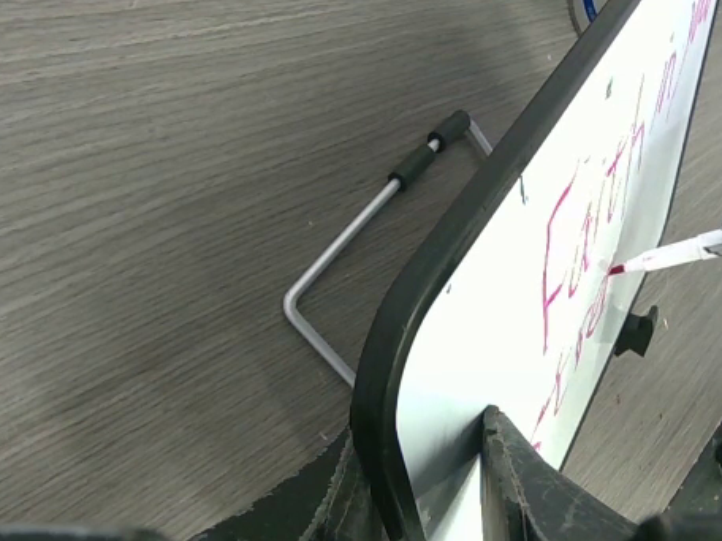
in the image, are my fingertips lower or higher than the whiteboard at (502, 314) In the image, the fingertips appear lower than the whiteboard at (502, 314).
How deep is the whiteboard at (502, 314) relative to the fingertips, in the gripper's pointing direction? Roughly 1.1 centimeters ahead of the tips.
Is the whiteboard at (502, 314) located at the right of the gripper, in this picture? yes
